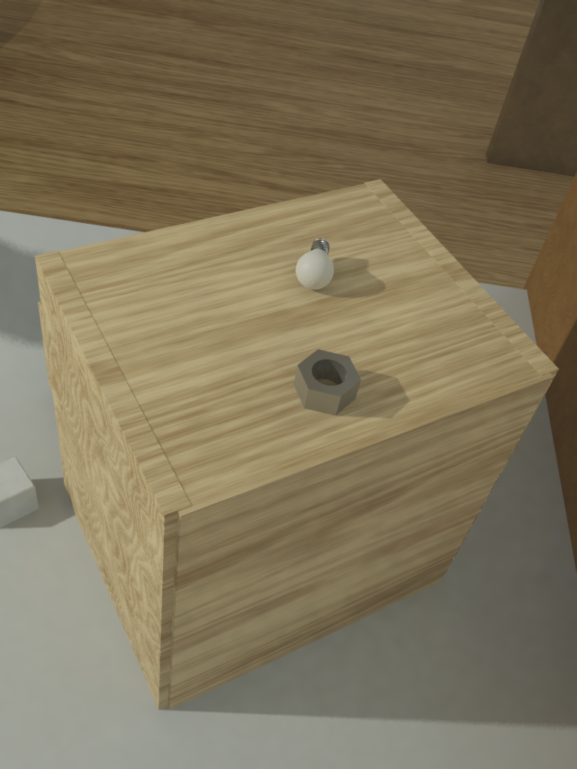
What depth does the camera see the nut located at (328,371) at? Measure in cm. No need to be exact. Answer in JSON. Answer: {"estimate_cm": 48}
What's the camera's distance to the bulb located at (315,266)? Measure in cm. No need to be exact. Answer in JSON. Answer: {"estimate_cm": 52}
Is the distance from the camera to pixel (538,699) smaller than the distance from the camera to pixel (382,350)? Answer in JSON. Answer: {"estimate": false}
From the camera's point of view, how much farther is pixel (427,556) than pixel (219,639)? Measure in cm. No need to be exact. Answer in JSON. Answer: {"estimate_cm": 9}
Determine the distance from the nut located at (328,371) to the bulb located at (315,266). Measure in cm. No need to be exact. Answer in JSON. Answer: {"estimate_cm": 8}
Distance between pixel (391,228) and pixel (391,564) please
Measure in cm. No need to be exact. Answer in JSON. Answer: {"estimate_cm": 25}
Measure how far pixel (427,556) and pixel (499,206) are from each other. Measure in cm. No need to be exact. Answer in JSON. Answer: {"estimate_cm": 198}
